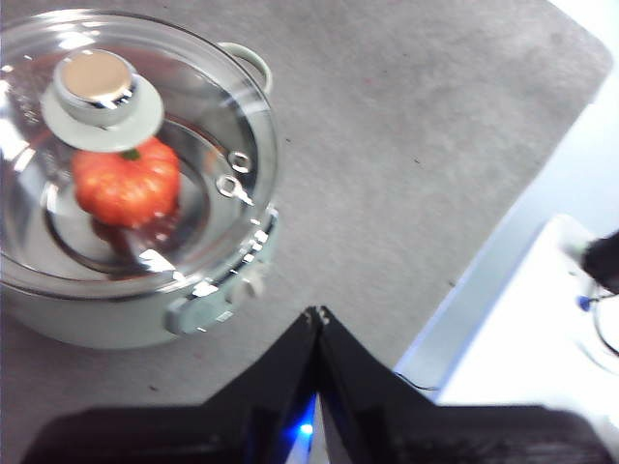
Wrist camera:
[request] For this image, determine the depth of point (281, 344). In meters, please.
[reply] About 0.104 meters
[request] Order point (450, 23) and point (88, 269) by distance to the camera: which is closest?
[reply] Point (88, 269)
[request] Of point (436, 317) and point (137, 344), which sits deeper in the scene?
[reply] Point (436, 317)
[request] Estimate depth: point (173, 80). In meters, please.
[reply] About 0.386 meters
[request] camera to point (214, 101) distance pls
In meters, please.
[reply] About 0.392 meters
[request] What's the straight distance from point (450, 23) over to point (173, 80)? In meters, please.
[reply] About 0.500 meters
